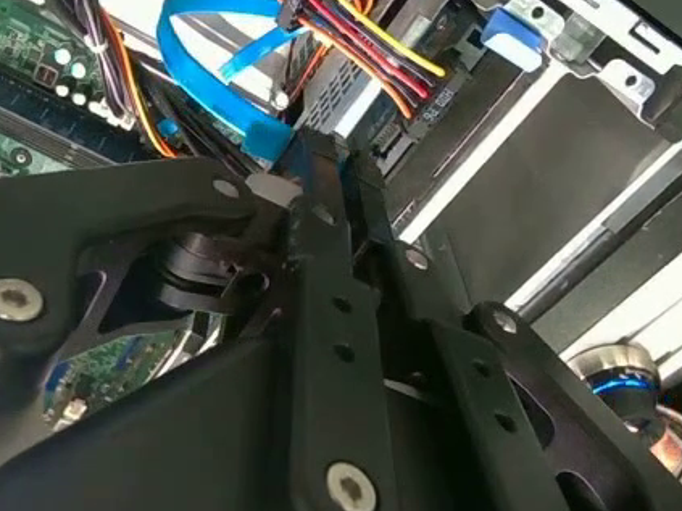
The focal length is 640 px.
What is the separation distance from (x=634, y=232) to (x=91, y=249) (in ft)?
0.547

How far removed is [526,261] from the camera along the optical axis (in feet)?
0.798

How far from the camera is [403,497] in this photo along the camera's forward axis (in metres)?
0.077

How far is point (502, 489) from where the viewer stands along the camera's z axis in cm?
7.5

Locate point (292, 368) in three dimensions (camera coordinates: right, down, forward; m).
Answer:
(-0.006, 0.013, 0.078)

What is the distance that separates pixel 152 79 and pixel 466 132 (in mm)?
146

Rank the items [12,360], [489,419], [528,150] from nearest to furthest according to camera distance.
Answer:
[12,360]
[489,419]
[528,150]

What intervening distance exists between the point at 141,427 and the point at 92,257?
2.9cm

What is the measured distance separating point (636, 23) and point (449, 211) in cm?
16.8

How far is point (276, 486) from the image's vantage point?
0.065 metres

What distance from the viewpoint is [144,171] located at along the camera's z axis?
9.9cm

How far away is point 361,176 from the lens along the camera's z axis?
14.8 centimetres

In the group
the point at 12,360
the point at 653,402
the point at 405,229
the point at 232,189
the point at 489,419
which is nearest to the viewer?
the point at 12,360

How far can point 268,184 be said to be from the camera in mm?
124

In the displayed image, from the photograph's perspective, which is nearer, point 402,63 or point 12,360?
point 12,360

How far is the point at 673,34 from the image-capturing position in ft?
0.543

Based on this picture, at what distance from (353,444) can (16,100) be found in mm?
292

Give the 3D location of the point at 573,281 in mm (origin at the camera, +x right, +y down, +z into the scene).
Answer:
(73, 8, 210)

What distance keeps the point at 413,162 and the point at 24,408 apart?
15.2 centimetres

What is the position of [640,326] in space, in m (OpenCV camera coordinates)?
(0.212, 0.050, 0.475)

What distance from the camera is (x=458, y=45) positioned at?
178 millimetres

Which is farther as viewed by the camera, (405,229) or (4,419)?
(405,229)
